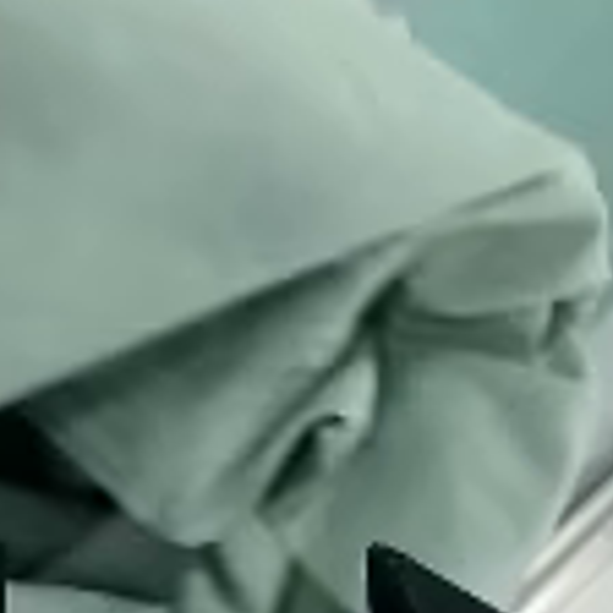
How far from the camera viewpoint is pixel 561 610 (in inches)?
17.60

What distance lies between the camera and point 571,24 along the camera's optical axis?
15.53 inches

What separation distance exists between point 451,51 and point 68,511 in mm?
161

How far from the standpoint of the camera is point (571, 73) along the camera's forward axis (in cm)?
39.9

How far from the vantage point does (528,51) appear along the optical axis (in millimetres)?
385

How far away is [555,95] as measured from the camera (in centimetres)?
39.6

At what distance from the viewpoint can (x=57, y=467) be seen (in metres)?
0.308

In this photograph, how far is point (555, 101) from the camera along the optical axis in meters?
0.397

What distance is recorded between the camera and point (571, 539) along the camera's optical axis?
443 mm

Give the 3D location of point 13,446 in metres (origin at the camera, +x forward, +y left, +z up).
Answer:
(0.298, 0.067, -0.032)

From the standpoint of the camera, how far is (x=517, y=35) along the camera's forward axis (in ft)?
1.249

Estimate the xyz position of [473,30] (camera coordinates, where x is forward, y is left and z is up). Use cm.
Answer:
(36.9, -4.5, 7.5)

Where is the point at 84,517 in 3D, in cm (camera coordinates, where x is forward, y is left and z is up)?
(31.4, 5.4, -5.1)
